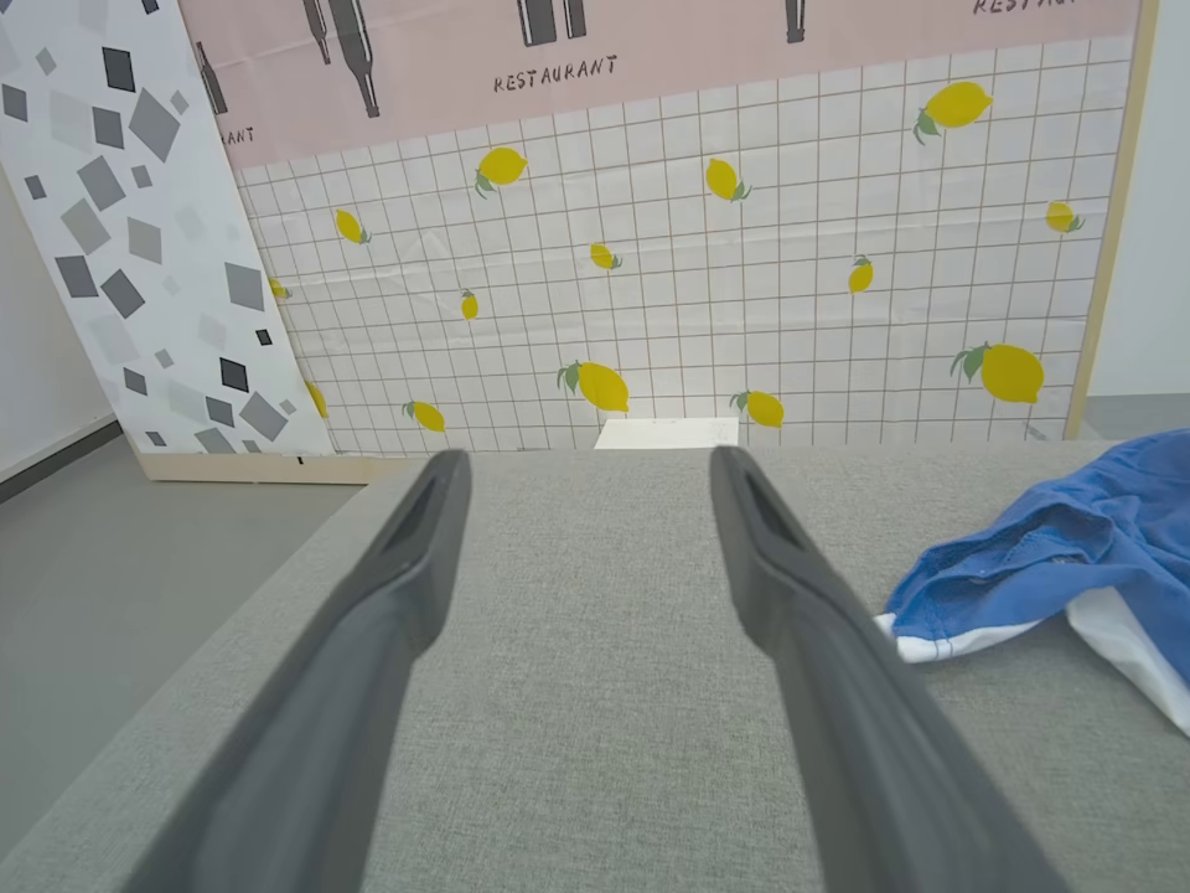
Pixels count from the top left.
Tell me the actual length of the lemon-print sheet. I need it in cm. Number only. 122.6
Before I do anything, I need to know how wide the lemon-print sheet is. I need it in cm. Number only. 46.1
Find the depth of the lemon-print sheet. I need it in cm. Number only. 84.1
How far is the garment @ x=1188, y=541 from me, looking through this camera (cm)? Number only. 25.1
